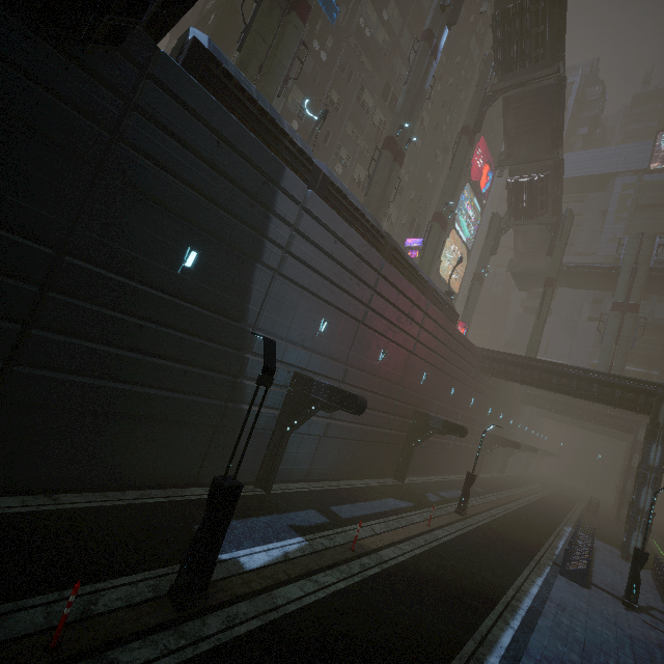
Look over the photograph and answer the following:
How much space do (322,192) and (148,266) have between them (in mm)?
7899

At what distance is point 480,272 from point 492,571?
32.9 m

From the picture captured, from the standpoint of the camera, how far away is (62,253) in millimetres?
8281

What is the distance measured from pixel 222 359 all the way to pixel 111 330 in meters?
3.51

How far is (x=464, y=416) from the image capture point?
30859mm

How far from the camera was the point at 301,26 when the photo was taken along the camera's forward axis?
16.4 metres

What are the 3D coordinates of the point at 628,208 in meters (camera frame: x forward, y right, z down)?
(49.41, 44.08, -18.45)

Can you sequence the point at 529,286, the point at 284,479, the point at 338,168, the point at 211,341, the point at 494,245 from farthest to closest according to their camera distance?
the point at 529,286
the point at 494,245
the point at 338,168
the point at 284,479
the point at 211,341

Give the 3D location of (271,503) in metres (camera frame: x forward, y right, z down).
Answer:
(12.52, -2.29, 6.48)

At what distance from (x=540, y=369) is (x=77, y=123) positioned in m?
32.1

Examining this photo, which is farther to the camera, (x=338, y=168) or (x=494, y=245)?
(x=494, y=245)

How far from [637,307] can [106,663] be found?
149 ft

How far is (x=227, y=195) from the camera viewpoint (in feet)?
35.0

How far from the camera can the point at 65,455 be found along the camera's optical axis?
888 centimetres

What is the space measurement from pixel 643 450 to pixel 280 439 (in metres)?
27.5

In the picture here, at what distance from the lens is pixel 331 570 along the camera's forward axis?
31.8 ft

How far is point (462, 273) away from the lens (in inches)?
1948

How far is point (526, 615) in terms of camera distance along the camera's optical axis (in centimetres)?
1088

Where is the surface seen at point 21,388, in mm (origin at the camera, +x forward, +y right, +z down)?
(7824, -7323, 1333)

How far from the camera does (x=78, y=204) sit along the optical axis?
322 inches

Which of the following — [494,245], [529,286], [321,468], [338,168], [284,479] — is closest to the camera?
[284,479]

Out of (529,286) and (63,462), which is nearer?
(63,462)

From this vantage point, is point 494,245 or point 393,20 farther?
point 494,245
